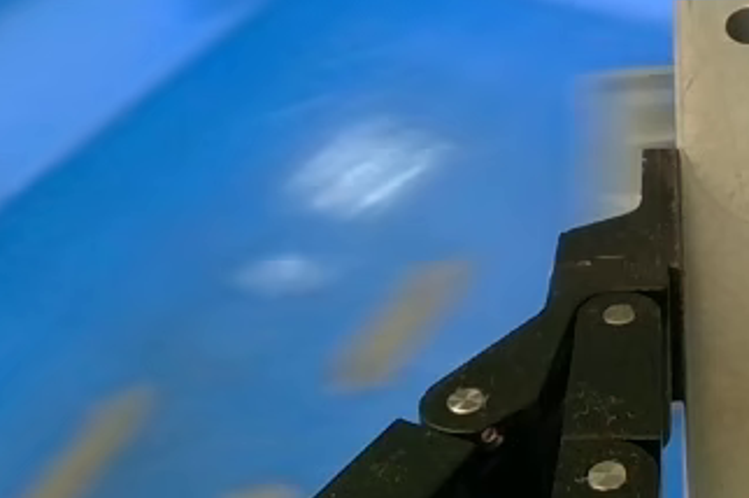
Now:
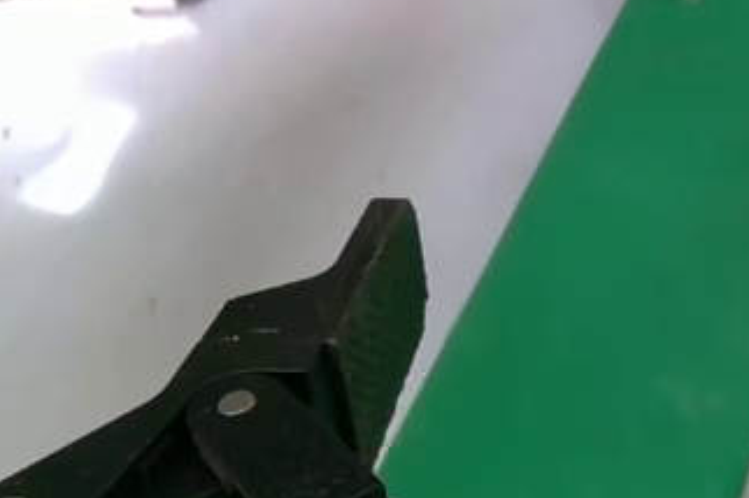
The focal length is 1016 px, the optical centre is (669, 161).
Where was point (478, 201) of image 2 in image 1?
out of view
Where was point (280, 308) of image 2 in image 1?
on the gripper
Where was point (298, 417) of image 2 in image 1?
on the gripper
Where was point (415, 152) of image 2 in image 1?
out of view
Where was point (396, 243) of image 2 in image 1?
on the gripper
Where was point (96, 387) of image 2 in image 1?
out of view
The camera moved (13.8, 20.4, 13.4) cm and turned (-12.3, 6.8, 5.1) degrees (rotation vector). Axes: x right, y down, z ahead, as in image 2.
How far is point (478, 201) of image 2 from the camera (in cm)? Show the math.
In image 1: out of view, so can't triangulate
Depth ≈ 44.4 cm
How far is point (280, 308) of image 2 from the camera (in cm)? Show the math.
In image 1: it moves with the camera, so can't triangulate
Depth ≈ 12.6 cm
